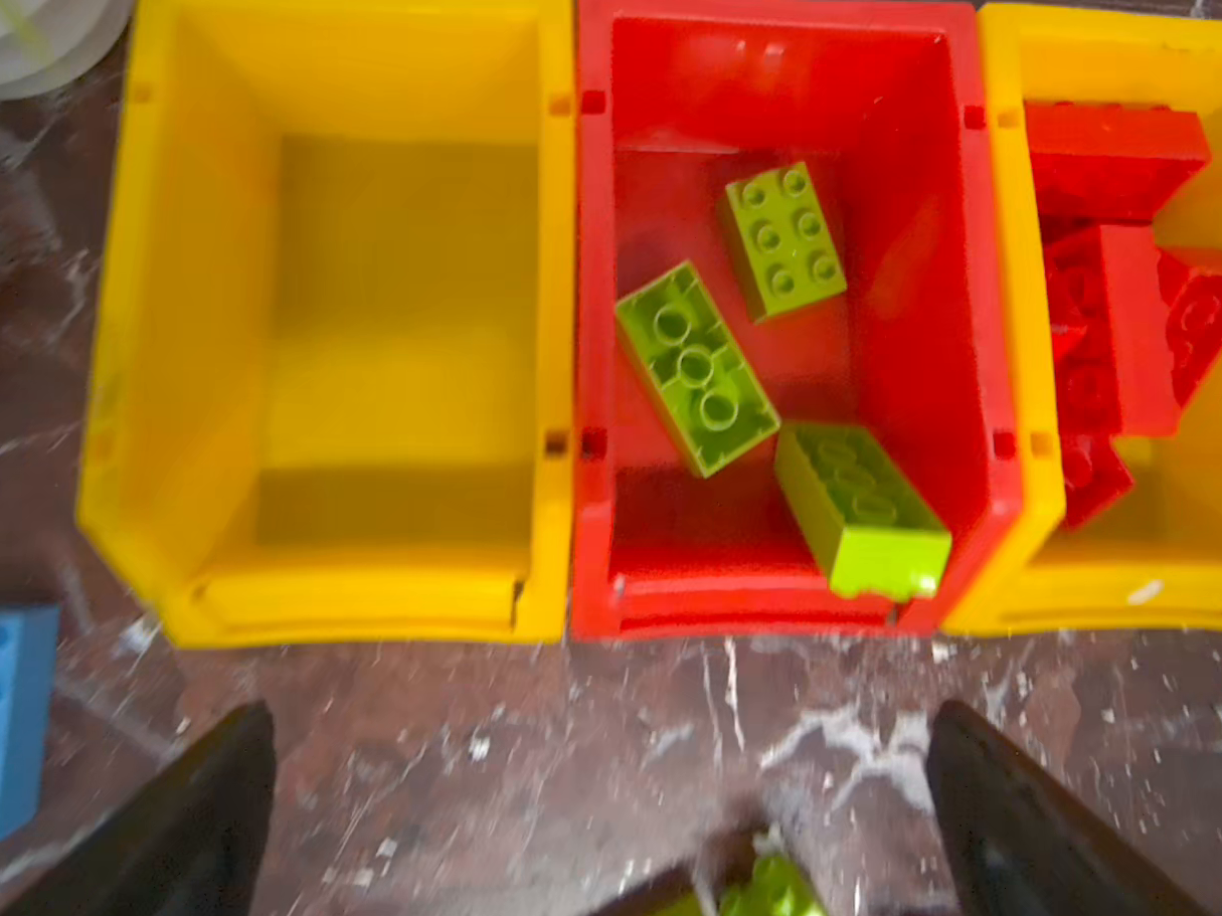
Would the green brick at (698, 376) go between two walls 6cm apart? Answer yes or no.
yes
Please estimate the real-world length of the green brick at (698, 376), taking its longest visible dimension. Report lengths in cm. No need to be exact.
Approximately 7cm.
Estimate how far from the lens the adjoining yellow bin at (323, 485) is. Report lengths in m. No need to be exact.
0.24m or so.
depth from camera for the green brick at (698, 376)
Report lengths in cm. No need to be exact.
Approximately 24cm.
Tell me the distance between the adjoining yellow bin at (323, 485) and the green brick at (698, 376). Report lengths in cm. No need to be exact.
Somewhere around 14cm.
